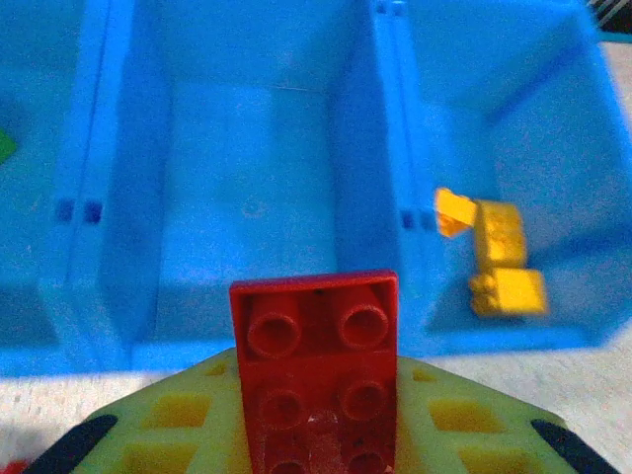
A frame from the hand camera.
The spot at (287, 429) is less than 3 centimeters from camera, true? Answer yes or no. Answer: no
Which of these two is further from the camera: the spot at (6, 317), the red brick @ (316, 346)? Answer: the spot at (6, 317)
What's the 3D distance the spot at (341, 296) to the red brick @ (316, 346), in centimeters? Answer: ~1.0 centimeters
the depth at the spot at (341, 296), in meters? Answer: ~0.069 meters
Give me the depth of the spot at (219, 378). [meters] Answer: ~0.077 meters
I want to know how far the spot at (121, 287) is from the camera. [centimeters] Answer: ~18.1 centimeters
